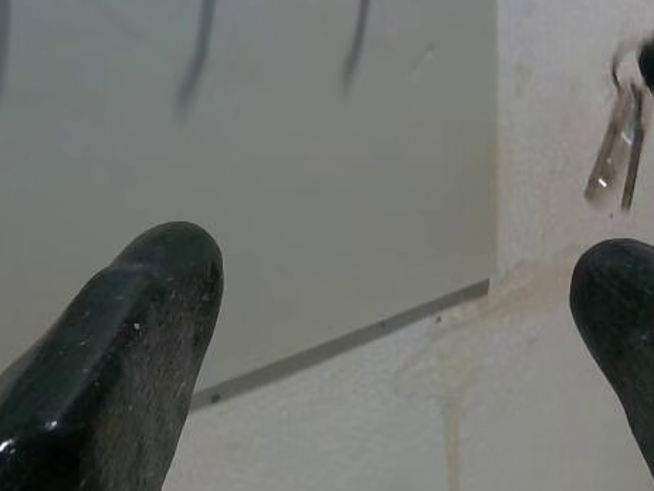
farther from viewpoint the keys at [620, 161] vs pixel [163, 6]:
The keys at [620, 161].
